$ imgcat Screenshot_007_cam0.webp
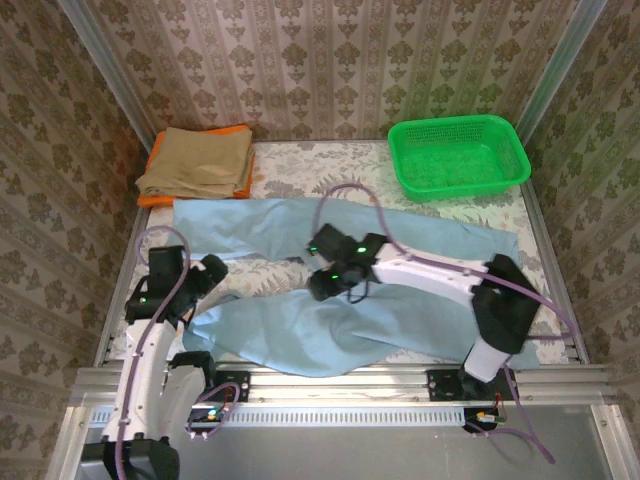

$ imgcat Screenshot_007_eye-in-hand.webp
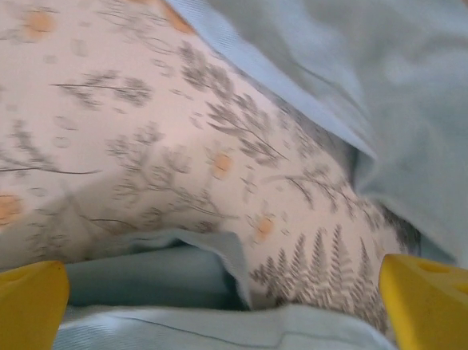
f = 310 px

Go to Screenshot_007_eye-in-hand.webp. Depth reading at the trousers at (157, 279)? approx. 7.1 inches
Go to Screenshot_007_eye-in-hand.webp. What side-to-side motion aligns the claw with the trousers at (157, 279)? 1.4 inches left
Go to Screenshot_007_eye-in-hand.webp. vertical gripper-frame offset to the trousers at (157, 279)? 2.8 inches down
